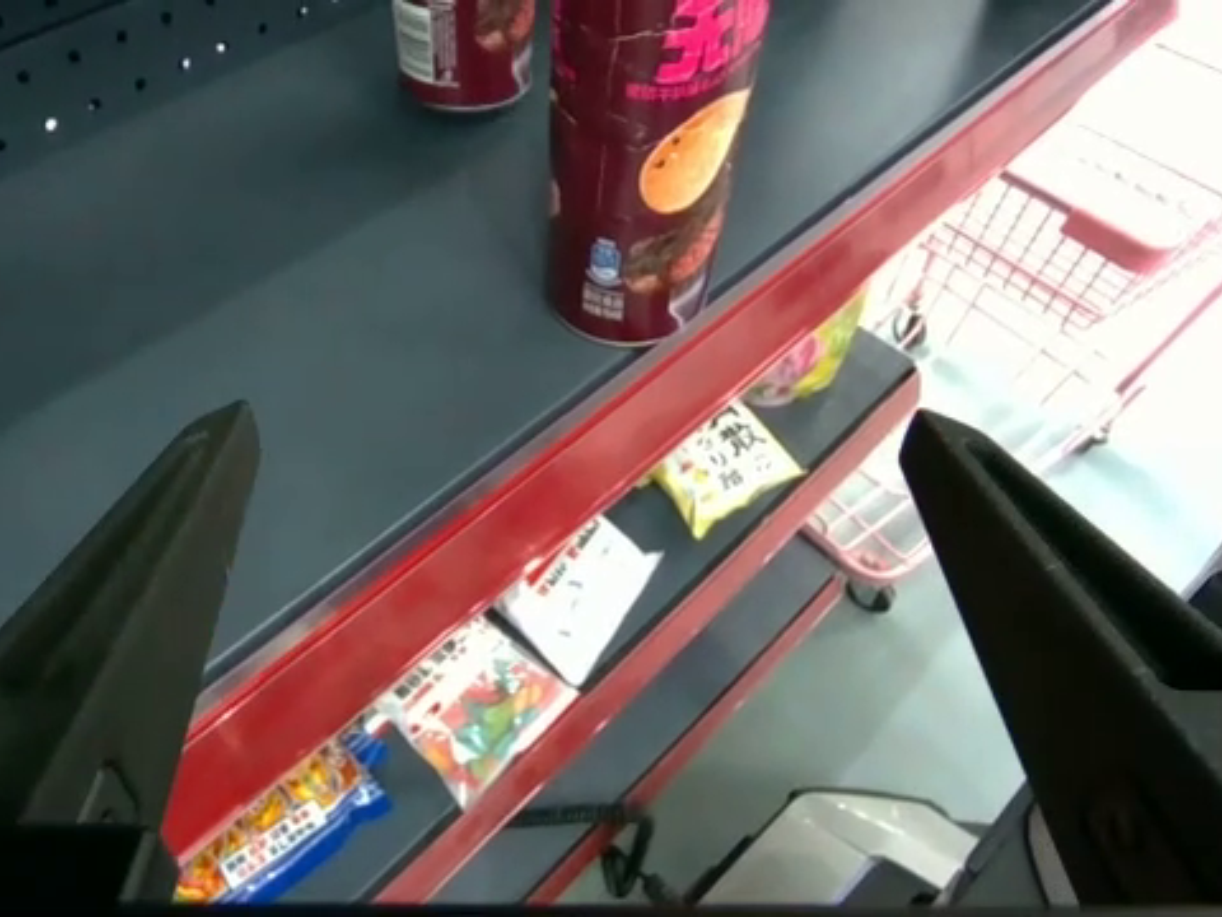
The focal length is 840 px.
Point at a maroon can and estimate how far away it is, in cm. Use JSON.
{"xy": [653, 54], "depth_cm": 24.3}
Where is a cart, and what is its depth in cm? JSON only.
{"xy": [1052, 284], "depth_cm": 75.7}
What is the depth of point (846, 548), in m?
1.198
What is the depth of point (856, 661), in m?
1.272
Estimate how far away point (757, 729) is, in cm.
121.0
